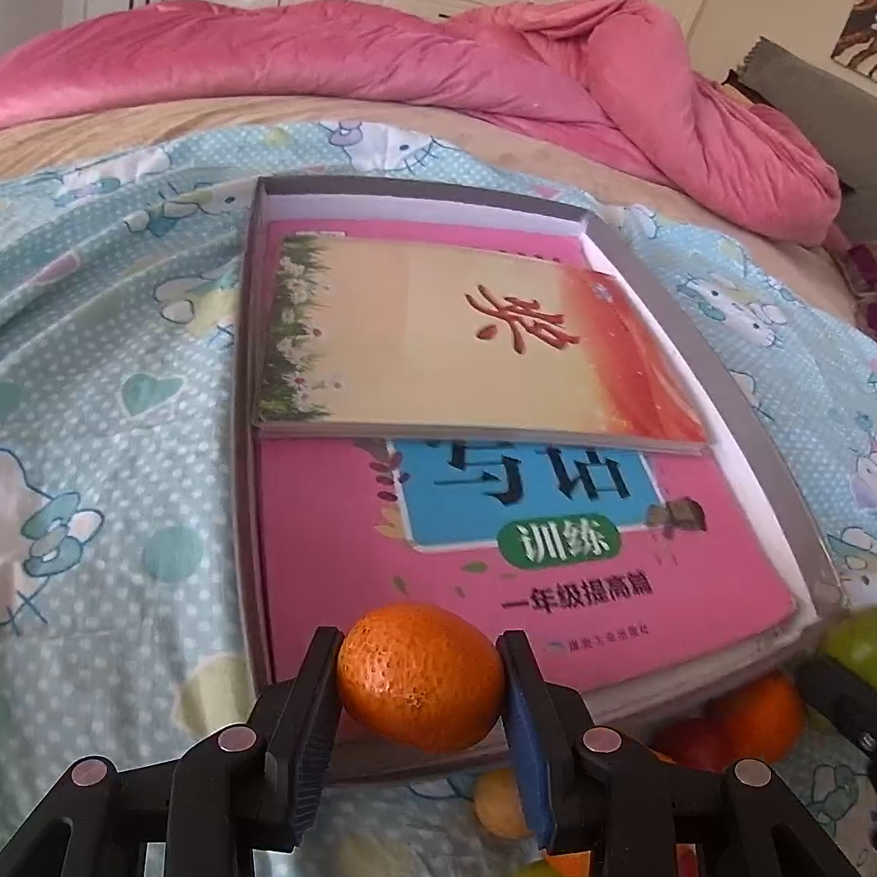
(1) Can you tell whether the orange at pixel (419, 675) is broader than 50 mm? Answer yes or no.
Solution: No
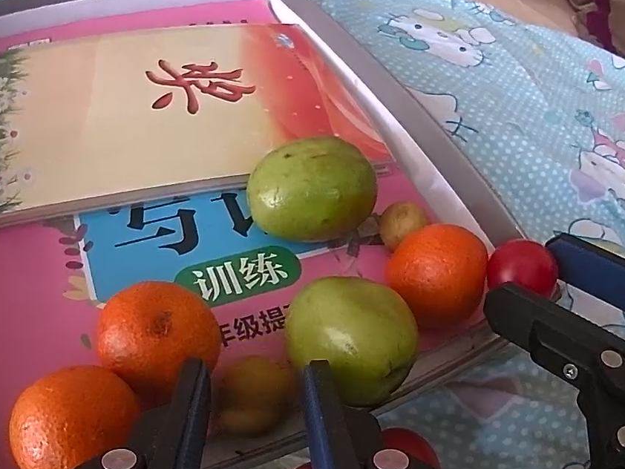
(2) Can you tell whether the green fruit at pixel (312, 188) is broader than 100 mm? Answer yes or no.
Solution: No
